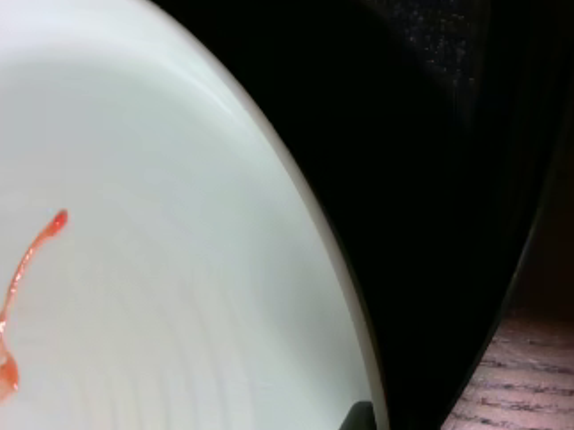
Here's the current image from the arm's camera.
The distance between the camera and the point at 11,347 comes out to 152 mm.
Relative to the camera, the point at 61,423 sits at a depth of 147 mm.
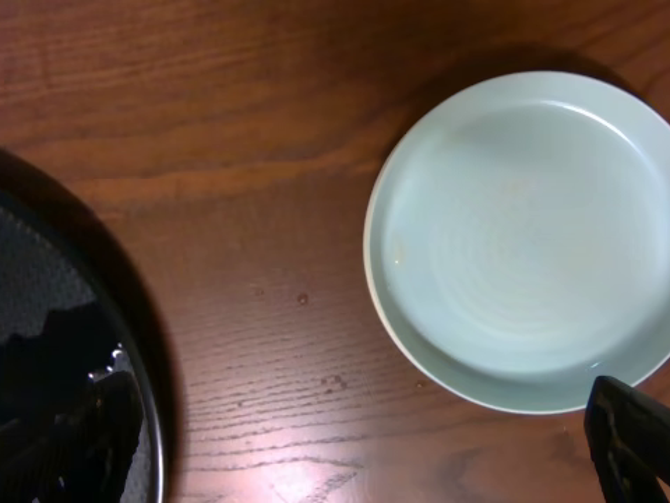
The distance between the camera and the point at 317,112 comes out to 273 mm.
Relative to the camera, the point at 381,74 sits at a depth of 270 mm.
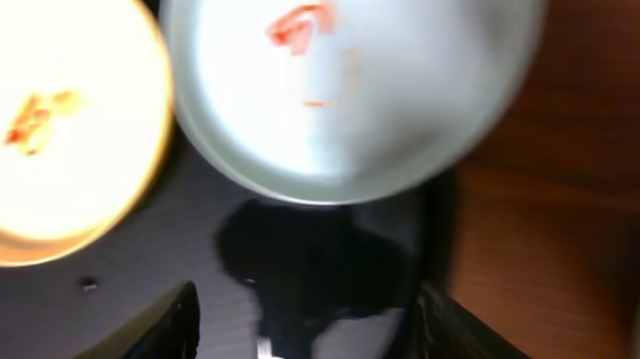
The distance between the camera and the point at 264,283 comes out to 204 mm.
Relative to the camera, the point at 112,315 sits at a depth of 210 mm.
